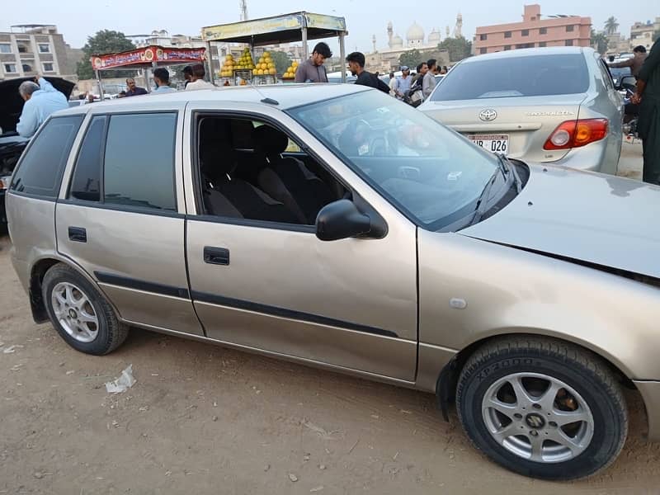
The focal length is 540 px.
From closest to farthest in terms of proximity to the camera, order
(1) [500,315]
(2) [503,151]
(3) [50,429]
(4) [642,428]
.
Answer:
1. (1) [500,315]
2. (4) [642,428]
3. (3) [50,429]
4. (2) [503,151]

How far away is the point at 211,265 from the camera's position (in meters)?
2.73

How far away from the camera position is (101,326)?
3.48m

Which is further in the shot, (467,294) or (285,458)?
(285,458)

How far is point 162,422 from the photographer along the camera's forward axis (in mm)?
2910

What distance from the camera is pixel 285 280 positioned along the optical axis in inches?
100

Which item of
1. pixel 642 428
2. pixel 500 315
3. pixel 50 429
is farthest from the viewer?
pixel 50 429

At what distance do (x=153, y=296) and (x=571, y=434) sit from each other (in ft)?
7.23

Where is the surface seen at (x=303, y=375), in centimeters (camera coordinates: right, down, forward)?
(-16, 77, 324)

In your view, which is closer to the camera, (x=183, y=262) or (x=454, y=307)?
(x=454, y=307)

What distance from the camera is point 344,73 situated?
11352 mm

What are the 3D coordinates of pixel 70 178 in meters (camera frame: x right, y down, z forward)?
(-1.58, -0.42, 3.28)

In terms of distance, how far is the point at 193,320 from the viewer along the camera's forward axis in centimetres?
300

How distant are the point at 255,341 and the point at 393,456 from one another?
903 millimetres

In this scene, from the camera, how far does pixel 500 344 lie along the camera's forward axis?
2178mm

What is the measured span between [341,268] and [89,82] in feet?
256

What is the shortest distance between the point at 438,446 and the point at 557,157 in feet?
8.60

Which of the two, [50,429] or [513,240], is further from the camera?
[50,429]

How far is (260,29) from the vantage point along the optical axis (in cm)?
1094

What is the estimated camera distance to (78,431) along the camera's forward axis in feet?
9.46

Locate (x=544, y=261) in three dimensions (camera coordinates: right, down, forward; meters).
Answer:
(0.81, 0.05, 2.04)

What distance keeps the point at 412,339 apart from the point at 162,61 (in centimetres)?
1490

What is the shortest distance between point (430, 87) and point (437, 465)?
9.88 metres
